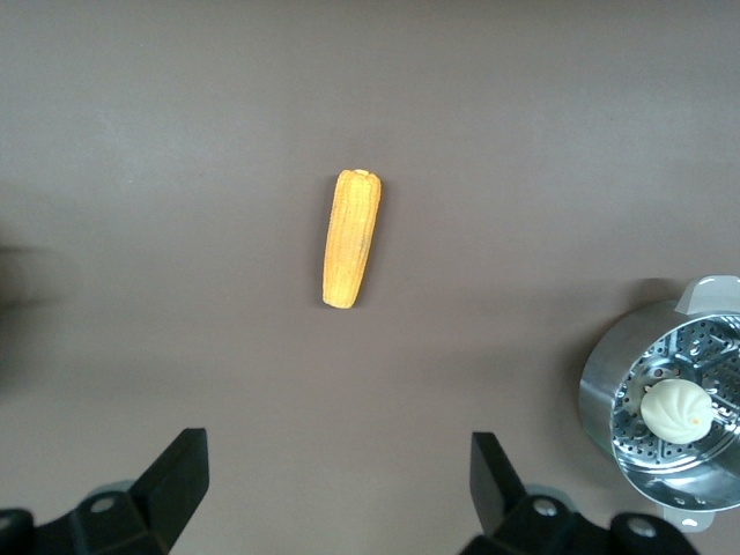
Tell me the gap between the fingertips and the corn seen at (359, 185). approx. 35.1cm
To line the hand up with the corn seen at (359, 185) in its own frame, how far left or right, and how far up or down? left: 0.1cm; up: 12.2cm
